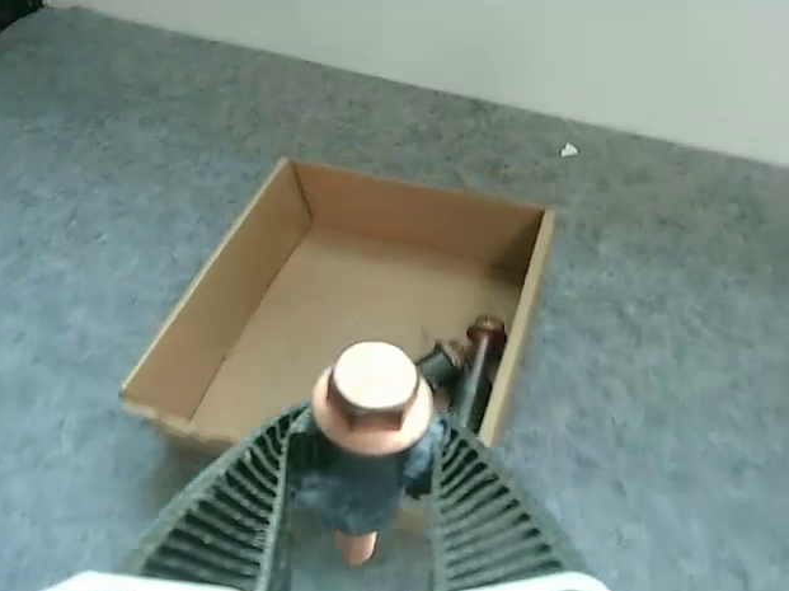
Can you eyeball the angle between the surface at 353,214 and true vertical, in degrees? 2°
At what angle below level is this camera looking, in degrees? 52°
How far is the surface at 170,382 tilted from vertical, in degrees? 1°
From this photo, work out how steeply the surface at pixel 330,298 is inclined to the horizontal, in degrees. 1°
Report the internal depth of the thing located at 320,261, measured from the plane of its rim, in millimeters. 49 mm
